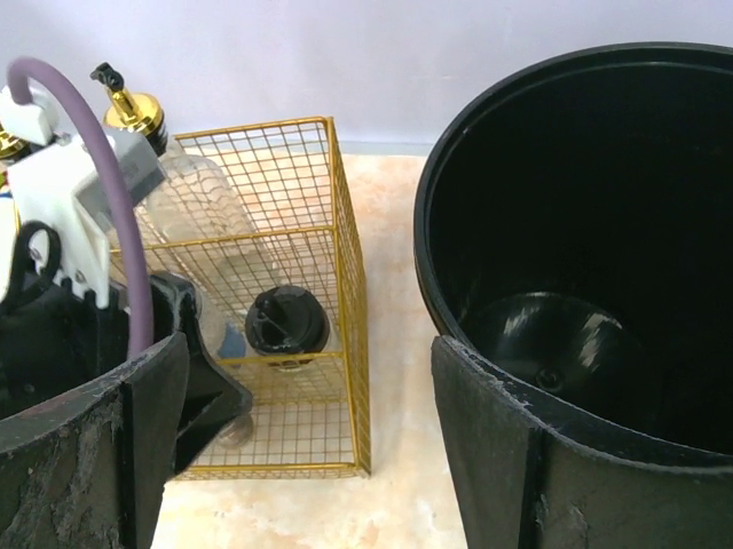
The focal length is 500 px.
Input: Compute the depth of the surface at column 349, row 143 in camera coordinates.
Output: 652 mm
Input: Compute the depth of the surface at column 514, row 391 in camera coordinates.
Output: 102 mm
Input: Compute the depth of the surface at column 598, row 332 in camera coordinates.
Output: 490 mm
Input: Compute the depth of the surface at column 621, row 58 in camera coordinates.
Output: 302 mm
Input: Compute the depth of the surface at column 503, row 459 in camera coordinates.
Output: 95 mm
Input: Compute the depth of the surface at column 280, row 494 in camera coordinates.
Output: 454 mm
